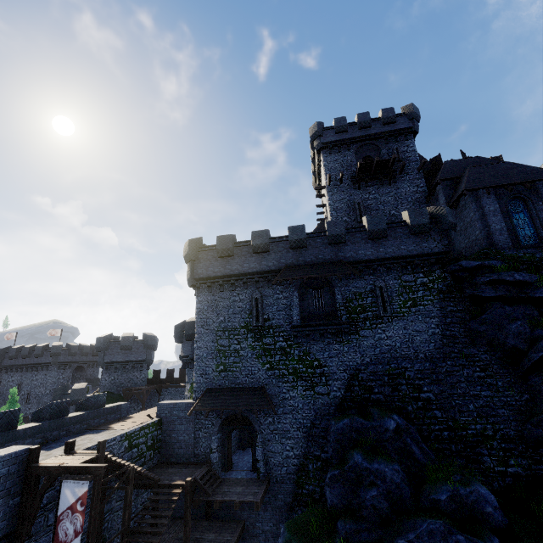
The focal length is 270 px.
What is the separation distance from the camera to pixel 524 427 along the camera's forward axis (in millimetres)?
15312

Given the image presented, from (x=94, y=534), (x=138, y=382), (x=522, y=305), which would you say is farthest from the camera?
(x=138, y=382)

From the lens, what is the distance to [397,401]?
17.2m

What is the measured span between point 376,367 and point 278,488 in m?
9.97

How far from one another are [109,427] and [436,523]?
18787 millimetres

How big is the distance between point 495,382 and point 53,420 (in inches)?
1037

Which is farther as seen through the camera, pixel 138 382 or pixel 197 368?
pixel 138 382

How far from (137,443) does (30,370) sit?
41711 millimetres

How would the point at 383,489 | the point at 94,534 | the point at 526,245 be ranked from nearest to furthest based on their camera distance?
the point at 94,534 → the point at 383,489 → the point at 526,245

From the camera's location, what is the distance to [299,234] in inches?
838

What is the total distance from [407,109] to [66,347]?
6114cm

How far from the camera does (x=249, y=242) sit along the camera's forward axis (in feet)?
74.1

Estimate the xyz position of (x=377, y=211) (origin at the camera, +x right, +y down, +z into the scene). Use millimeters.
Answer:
(10699, -6059, 27500)

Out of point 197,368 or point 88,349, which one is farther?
point 88,349

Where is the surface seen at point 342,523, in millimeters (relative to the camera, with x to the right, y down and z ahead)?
(3445, 12275, 13203)

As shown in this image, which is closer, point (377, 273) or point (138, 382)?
point (377, 273)

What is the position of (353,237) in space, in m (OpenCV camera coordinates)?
(6.32, -2.65, 20.97)

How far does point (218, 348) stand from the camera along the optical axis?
20844 mm

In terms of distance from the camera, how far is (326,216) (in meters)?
30.9

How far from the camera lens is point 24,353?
44.7 metres

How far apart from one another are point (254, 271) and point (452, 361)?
14.9 m

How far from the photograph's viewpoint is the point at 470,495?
41.2 feet

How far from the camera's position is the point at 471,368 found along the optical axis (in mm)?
17078
